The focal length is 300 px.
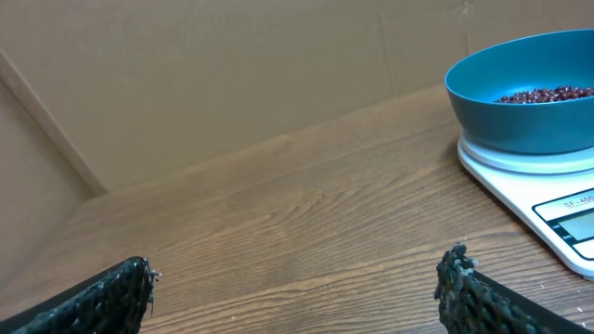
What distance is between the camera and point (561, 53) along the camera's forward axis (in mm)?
327

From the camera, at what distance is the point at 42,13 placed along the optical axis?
0.498m

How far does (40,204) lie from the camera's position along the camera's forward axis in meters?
0.572

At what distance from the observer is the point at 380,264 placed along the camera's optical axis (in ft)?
0.925

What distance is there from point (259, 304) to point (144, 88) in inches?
18.49

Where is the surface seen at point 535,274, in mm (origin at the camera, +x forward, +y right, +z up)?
(229, 182, -82)

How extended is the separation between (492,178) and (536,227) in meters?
0.065

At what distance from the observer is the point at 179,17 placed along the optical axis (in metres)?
0.509

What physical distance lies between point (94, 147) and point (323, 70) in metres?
0.497

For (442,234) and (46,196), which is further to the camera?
(46,196)

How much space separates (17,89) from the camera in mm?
556

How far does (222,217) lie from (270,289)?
165 mm

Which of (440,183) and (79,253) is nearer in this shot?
(440,183)

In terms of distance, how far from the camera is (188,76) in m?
0.559

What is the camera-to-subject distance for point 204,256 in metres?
0.378

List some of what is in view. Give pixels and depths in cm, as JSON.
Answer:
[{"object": "blue bowl", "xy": [529, 93], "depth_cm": 33.9}, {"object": "white scale", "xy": [548, 186], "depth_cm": 26.2}]

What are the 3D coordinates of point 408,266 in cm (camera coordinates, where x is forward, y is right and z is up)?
(27.0, 9.9, -8.9)

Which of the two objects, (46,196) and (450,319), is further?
(46,196)
